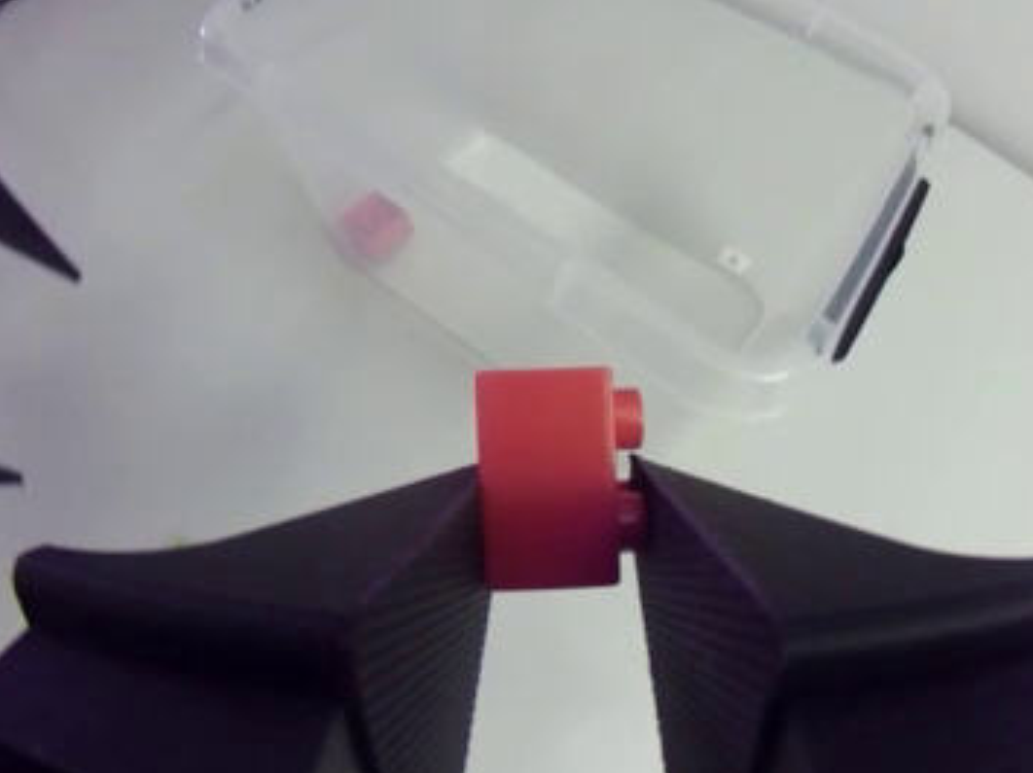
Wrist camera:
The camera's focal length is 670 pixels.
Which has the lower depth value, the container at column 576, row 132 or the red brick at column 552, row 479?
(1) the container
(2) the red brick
2
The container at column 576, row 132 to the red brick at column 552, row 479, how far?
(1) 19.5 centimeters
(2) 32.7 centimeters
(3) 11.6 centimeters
2
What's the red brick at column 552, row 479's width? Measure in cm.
2.1 centimeters.
